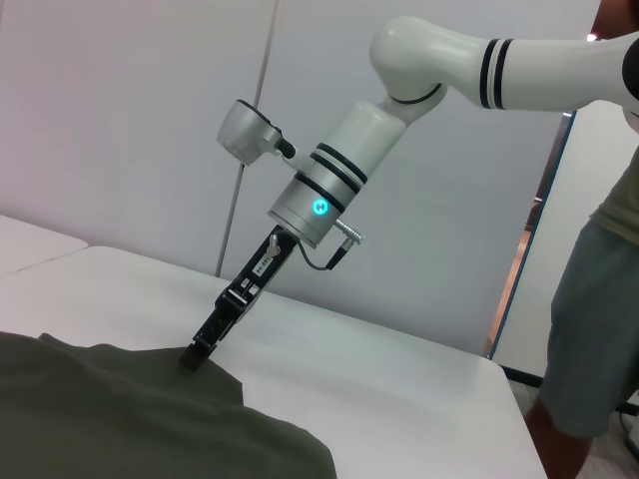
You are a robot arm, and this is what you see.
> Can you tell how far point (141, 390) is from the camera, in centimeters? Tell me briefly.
In camera coordinates, point (141, 390) has a depth of 48.1 cm.
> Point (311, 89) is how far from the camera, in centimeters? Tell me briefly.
Relative to the camera, point (311, 89) sits at a depth of 78.7 cm.
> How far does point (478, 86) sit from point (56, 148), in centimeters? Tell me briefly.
Measured in 3D, the distance from point (56, 148) to point (478, 86) is 62.2 cm.
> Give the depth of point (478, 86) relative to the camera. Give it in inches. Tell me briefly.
Point (478, 86) sits 18.1 in from the camera.
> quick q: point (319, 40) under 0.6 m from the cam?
No
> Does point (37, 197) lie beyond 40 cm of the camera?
Yes
